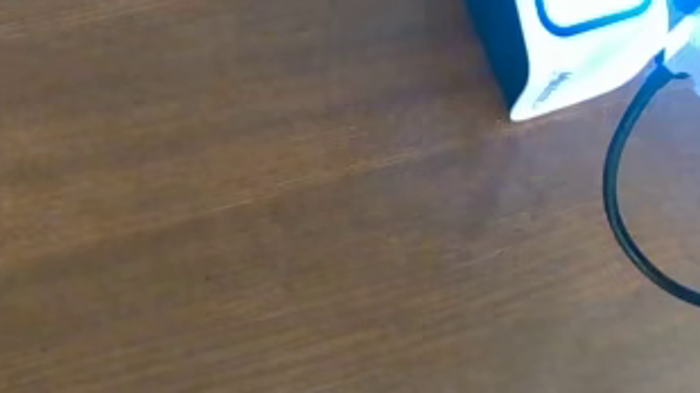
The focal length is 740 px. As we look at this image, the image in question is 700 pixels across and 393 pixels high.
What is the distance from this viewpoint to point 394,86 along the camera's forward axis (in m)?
0.42

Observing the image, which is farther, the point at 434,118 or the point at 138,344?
the point at 434,118

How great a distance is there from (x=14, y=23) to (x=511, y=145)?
0.28 metres

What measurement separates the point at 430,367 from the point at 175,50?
21.9 cm

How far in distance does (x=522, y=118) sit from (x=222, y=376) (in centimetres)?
22.4

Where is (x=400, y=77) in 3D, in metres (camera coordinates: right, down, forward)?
(0.029, -0.068, 0.425)

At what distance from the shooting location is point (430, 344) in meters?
0.39

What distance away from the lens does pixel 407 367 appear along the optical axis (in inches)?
15.17

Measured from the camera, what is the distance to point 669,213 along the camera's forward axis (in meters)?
0.44

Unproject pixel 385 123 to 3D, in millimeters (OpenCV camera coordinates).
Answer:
(20, -41, 416)

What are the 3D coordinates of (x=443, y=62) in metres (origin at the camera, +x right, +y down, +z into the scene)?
(0.055, -0.078, 0.432)

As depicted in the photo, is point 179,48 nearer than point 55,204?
No

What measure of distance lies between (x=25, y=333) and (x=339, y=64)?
0.22 m

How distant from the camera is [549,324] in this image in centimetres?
40.7

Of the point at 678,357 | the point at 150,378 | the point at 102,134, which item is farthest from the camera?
the point at 678,357

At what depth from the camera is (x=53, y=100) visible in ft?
1.26

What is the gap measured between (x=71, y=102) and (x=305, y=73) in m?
0.13

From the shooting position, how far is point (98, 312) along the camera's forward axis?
36.3 cm

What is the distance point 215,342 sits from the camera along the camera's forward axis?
0.37 m

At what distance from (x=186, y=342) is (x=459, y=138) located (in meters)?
0.19

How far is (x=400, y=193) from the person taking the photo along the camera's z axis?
0.41 m

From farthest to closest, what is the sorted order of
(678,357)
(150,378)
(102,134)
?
(678,357), (102,134), (150,378)

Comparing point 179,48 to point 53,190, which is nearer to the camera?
point 53,190
